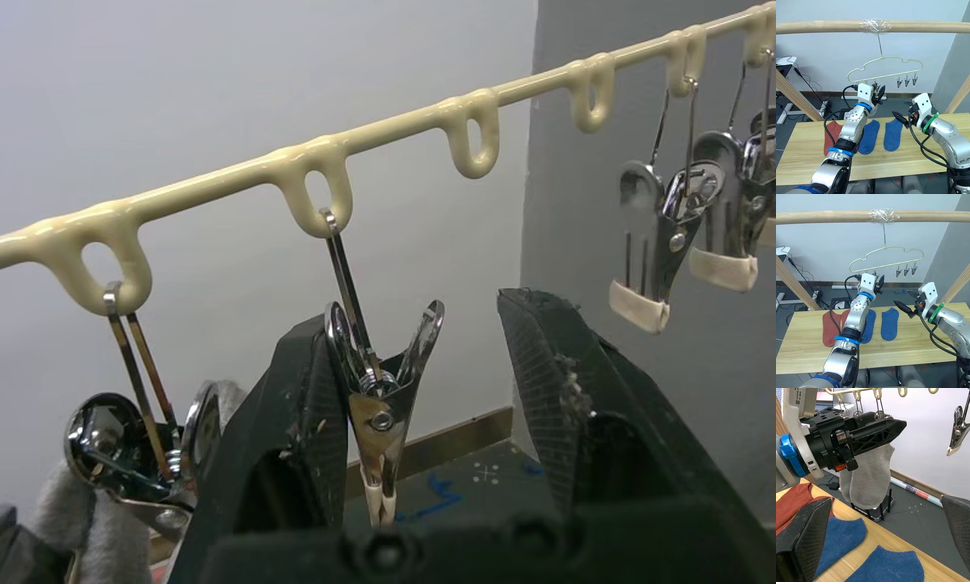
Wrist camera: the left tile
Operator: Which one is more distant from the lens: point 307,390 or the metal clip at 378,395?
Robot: I'd go with the metal clip at 378,395.
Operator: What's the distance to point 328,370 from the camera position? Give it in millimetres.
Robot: Maybe 89 millimetres.
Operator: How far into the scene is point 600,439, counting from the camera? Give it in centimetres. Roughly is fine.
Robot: Around 6 centimetres.
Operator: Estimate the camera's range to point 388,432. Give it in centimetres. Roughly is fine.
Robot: It's 10 centimetres away.
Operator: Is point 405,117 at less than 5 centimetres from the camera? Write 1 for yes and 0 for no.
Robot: 0
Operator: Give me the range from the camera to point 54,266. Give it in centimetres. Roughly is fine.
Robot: Roughly 9 centimetres from the viewpoint.
